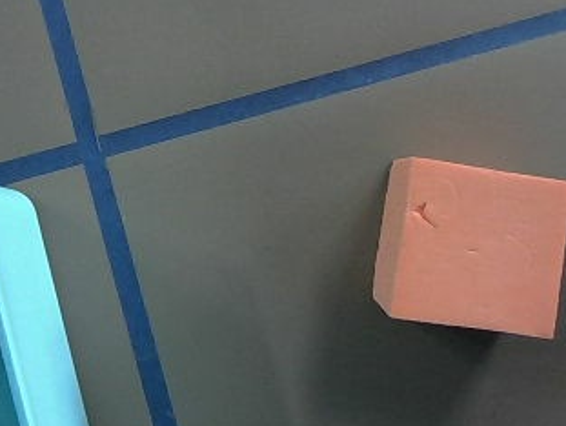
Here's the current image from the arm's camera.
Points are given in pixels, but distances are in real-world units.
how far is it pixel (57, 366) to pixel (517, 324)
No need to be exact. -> 0.18 metres
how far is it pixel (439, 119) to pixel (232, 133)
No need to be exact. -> 0.09 metres
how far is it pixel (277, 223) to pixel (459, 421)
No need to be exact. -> 0.12 metres
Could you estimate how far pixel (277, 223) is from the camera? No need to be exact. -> 0.37 metres
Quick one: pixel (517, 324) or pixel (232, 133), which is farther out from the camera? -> pixel (232, 133)
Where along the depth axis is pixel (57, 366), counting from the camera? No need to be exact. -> 0.34 metres
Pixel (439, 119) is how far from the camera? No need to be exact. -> 0.37 metres
